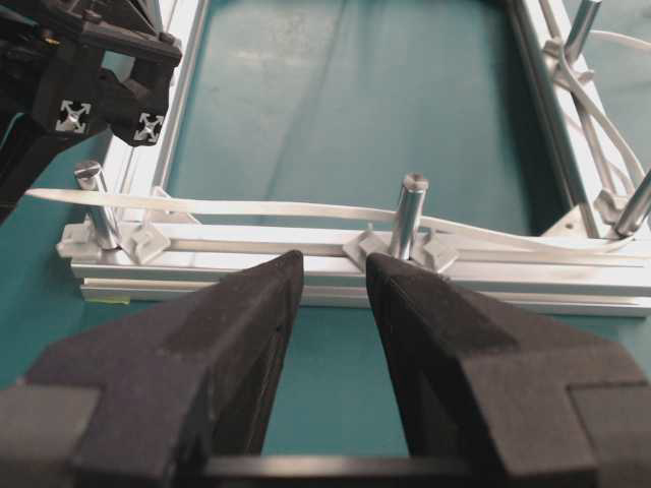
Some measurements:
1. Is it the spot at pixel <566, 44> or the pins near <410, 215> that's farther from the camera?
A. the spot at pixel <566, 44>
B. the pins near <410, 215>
A
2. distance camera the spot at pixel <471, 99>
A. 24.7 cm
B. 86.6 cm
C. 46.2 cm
C
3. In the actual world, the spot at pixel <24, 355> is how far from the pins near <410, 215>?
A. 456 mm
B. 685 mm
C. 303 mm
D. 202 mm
D
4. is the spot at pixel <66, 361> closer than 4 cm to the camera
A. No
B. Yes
A
